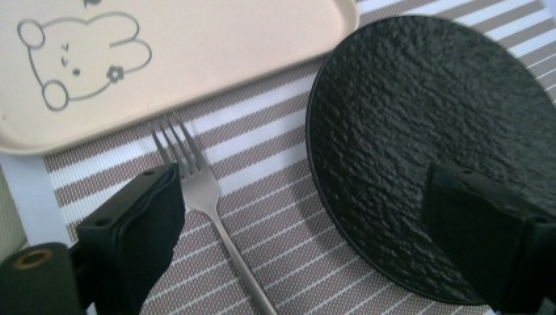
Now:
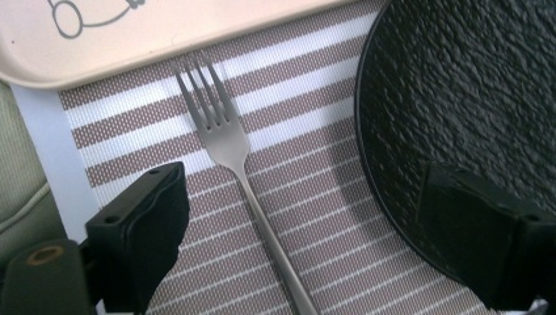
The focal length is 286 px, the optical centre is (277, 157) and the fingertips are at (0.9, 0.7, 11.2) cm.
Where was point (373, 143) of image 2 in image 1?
[326, 177]
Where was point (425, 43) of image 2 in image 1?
[359, 94]
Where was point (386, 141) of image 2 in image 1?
[337, 174]
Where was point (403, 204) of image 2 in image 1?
[360, 227]
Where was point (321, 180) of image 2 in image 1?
[287, 215]
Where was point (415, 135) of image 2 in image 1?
[362, 168]
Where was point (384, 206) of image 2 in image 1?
[344, 232]
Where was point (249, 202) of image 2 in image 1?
[223, 241]
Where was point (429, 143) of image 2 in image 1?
[376, 173]
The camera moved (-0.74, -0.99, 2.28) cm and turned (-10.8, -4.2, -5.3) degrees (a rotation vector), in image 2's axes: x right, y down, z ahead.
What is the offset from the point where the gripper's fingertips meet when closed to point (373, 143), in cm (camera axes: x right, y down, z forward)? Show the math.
Same point in image 1: (326, 177)
Lens distortion: small
With the camera's turn undone = (326, 177) rotated by (10.8, 4.2, 5.3) degrees = (349, 128)
Disparity in x = 349 − 373 = -24 px
Pixels from centre = 349 − 277 = 72 px
Depth = (focal length × move right − pixels from centre × move ahead) / disparity = (286 × (-0.74) − 72 × 2.28) / (-24) = (-211.64 − 164.16) / (-24) = -375.8 / (-24) = 15.7 cm
Right of the camera = (x − centre x) × depth / focal length = (373 − 277) × 15.7 / 286 = 5.3 cm
Down from the camera = (y − centre y) × depth / focal length = (143 − 157) × 15.7 / 286 = -0.8 cm
From the fingertips = (right, down, depth) − fingertips = (5.3, -0.8, 15.7) − (0.9, 0.7, 11.2) = (4.4, -1.5, 4.5) cm
Would closing now pinch that exact spot? no
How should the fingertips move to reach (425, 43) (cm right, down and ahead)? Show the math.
Same point in image 1: (359, 94)
Lens distortion: small
With the camera's turn undone = (359, 94) rotated by (10.8, 4.2, 5.3) degrees = (397, 42)
Disparity in x = 397 − 425 = -28 px
Pixels from centre = 397 − 277 = 120 px
Depth = (focal length × move right − pixels from centre × move ahead) / disparity = (286 × (-0.74) − 120 × 2.28) / (-28) = (-211.64 − 273.6) / (-28) = -485.24 / (-28) = 17.3 cm
Right of the camera = (x − centre x) × depth / focal length = (425 − 277) × 17.3 / 286 = 9.0 cm
Down from the camera = (y − centre y) × depth / focal length = (43 − 157) × 17.3 / 286 = -6.9 cm
From the fingertips = (right, down, depth) − fingertips = (9.0, -6.9, 17.3) − (0.9, 0.7, 11.2) = (8.1, -7.6, 6.1) cm
Would closing now pinch that exact spot? no
